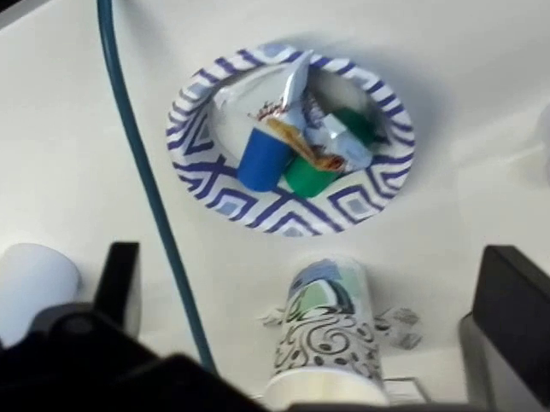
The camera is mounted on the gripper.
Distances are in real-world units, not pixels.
[INFO] distance the spot at pixel (321, 92) to the spot at pixel (144, 274): 0.25 m.
[INFO] far object the spot at pixel (269, 66) vs the spot at pixel (144, 274): The spot at pixel (144, 274).
[INFO] depth of the spot at pixel (307, 283): 0.49 m.
[INFO] deeper object, the spot at pixel (76, 269) vs the spot at pixel (165, 55): The spot at pixel (76, 269).
